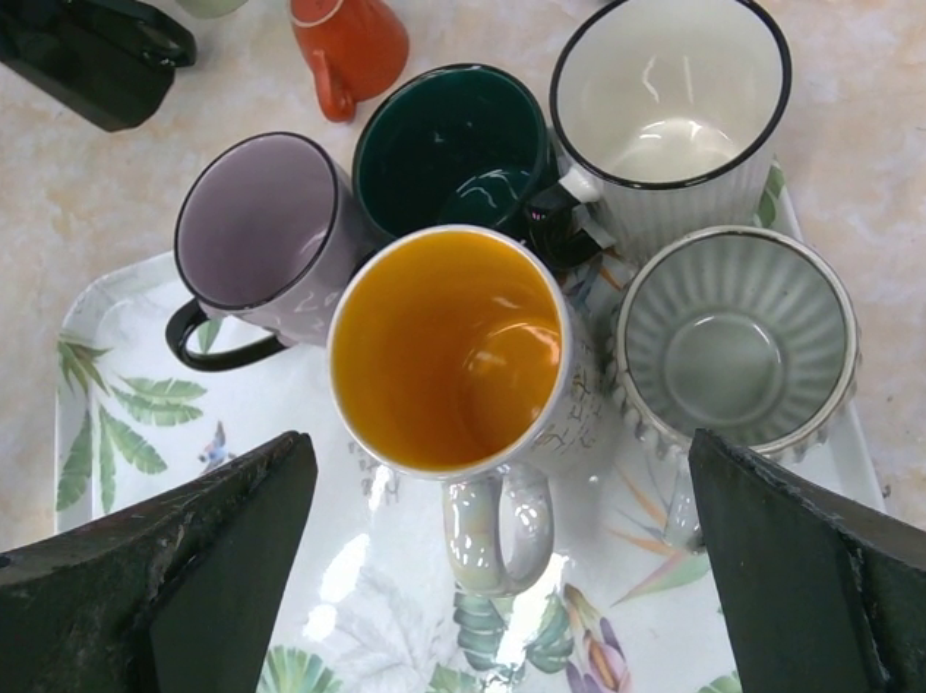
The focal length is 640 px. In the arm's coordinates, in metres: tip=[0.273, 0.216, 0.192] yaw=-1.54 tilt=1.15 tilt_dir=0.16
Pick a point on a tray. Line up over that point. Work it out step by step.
Tray: at (382, 636)
Where the gripper would land: (605, 484)
Error right in the picture: about -0.117 m
Error up in the picture: about -0.075 m
Picture right, in the arm's axes = (cos(yaw), sin(yaw)) = (cos(-1.54), sin(-1.54)) = (0.031, -1.000)
Picture up, in the arm's axes = (-sin(yaw), cos(yaw)) = (1.000, 0.031)
Move = error right * picture right + error up * picture up = -0.117 * (0.031, -1.000) + (-0.075) * (1.000, 0.031) = (-0.079, 0.115) m
Goal = tip + move = (0.273, 0.216) + (-0.079, 0.115) = (0.194, 0.331) m
Distance to move = sqrt((-0.079)^2 + 0.115^2) = 0.140 m
Lined up to begin with (within 0.02 m)? 0.140 >= 0.02, so no
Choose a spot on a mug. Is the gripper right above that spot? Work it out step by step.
Mug: at (274, 240)
Where the gripper would land: (605, 484)
Error right in the picture: about -0.162 m
Error up in the picture: about 0.125 m
Picture right, in the arm's axes = (cos(yaw), sin(yaw)) = (cos(-1.54), sin(-1.54)) = (0.031, -1.000)
Picture up, in the arm's axes = (-sin(yaw), cos(yaw)) = (1.000, 0.031)
Move = error right * picture right + error up * picture up = -0.162 * (0.031, -1.000) + 0.125 * (1.000, 0.031) = (0.120, 0.166) m
Goal = tip + move = (0.273, 0.216) + (0.120, 0.166) = (0.393, 0.382) m
Distance to move = sqrt(0.120^2 + 0.166^2) = 0.205 m
Lined up (within 0.02 m)? 0.205 >= 0.02, so no
